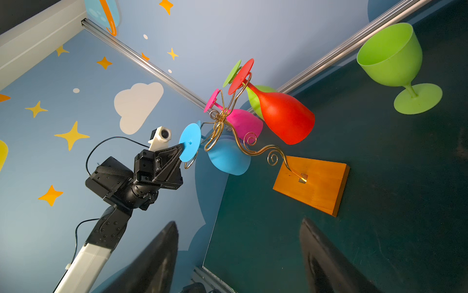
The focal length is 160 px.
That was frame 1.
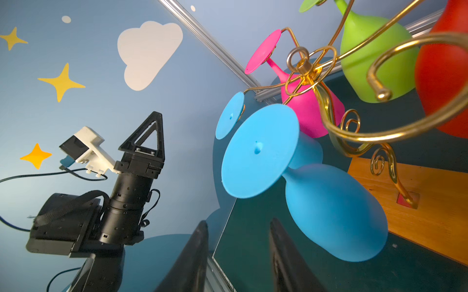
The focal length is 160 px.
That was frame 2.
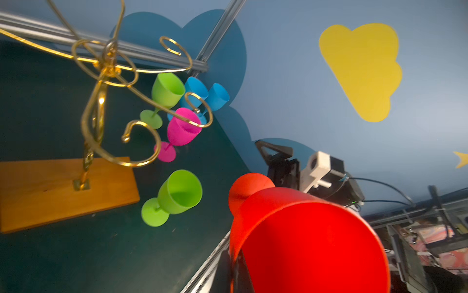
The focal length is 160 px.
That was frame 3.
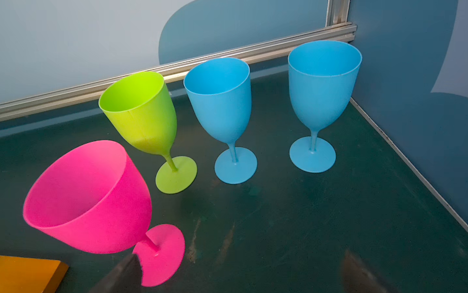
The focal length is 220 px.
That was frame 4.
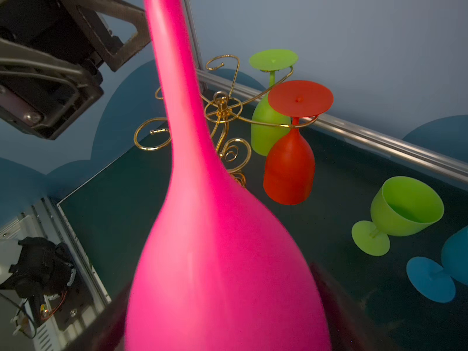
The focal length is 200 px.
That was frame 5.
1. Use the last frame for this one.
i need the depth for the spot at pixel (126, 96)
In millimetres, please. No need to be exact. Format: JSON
{"answer_mm": 686}
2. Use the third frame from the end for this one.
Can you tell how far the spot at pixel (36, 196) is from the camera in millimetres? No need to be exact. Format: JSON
{"answer_mm": 305}
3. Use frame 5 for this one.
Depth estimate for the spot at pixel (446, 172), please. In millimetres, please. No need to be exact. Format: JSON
{"answer_mm": 479}
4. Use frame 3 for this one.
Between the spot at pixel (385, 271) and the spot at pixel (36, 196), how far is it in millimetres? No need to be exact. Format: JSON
{"answer_mm": 493}
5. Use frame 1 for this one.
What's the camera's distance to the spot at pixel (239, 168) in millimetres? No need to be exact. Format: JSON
{"answer_mm": 469}
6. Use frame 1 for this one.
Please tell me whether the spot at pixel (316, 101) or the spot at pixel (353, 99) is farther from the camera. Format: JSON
{"answer": "spot at pixel (316, 101)"}
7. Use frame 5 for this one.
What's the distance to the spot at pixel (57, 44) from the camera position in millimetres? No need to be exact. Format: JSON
{"answer_mm": 133}
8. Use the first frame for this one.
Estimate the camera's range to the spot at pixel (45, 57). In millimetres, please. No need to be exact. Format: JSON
{"answer_mm": 668}
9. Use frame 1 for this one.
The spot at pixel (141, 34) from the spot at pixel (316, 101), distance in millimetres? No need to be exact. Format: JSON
{"answer_mm": 803}
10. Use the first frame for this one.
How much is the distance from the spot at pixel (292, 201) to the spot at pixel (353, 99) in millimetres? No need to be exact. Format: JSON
{"answer_mm": 340}
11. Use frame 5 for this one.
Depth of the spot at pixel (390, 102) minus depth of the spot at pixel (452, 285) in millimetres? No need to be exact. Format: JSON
{"answer_mm": 90}
